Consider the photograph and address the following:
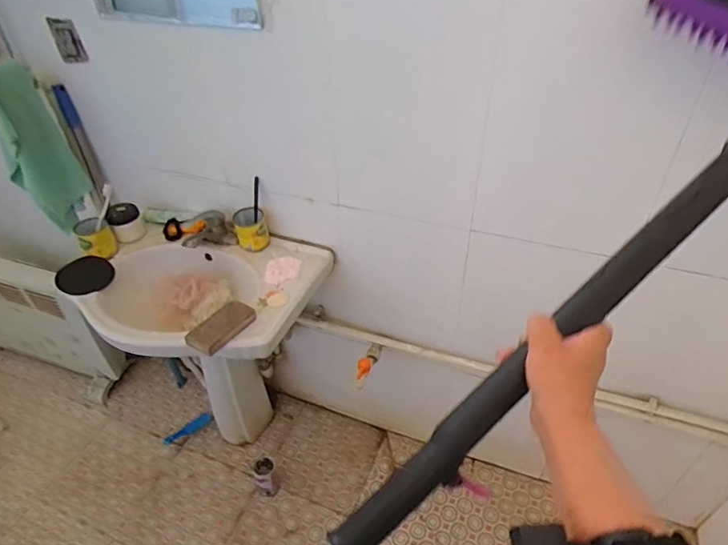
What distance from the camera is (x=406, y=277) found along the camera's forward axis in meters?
1.190

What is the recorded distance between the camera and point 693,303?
943mm

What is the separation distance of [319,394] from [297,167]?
95.5 centimetres

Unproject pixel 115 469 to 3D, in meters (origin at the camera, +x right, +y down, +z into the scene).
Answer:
(-0.856, 0.679, 1.617)

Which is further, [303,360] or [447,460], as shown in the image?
[303,360]

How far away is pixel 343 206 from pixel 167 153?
0.579m

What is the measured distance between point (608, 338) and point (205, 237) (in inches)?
40.75

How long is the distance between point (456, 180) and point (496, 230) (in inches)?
6.05

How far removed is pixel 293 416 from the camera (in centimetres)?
174.7

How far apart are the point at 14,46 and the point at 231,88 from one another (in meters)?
0.500

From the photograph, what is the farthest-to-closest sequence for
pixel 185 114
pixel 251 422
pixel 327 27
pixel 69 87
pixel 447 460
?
1. pixel 251 422
2. pixel 185 114
3. pixel 69 87
4. pixel 327 27
5. pixel 447 460

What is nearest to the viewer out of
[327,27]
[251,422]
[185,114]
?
[327,27]

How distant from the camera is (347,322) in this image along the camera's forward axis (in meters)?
1.356

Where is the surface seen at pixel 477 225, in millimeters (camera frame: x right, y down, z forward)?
(242, -100, 996)

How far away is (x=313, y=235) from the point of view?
120.1 cm

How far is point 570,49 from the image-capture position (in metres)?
0.816

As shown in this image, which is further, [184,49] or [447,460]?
[184,49]

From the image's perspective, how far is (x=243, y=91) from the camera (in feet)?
4.407

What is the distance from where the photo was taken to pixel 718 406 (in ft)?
3.402

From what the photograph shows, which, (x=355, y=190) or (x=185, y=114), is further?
(x=185, y=114)

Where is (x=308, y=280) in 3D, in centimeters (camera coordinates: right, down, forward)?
(-13.2, 1.9, 112.3)

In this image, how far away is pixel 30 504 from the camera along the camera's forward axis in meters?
1.611

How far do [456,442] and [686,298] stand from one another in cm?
79.9
